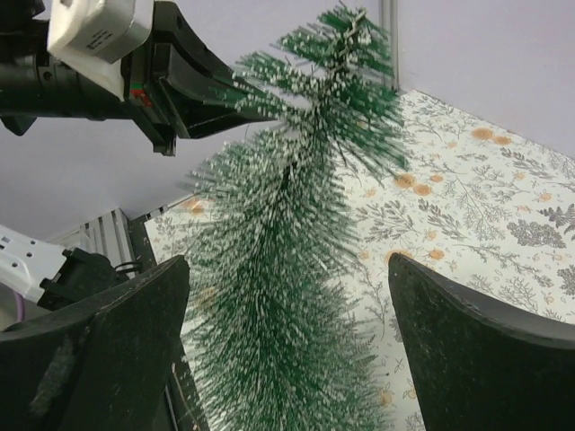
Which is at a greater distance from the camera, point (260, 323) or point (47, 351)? point (260, 323)
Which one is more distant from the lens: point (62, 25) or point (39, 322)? point (62, 25)
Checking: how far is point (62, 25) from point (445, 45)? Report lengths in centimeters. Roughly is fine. 75 cm
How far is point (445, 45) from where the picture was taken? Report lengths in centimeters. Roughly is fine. 71 cm
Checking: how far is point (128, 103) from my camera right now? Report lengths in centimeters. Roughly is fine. 21 cm
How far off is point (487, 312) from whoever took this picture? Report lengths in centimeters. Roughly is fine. 8 cm
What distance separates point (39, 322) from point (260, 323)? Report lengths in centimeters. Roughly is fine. 10 cm
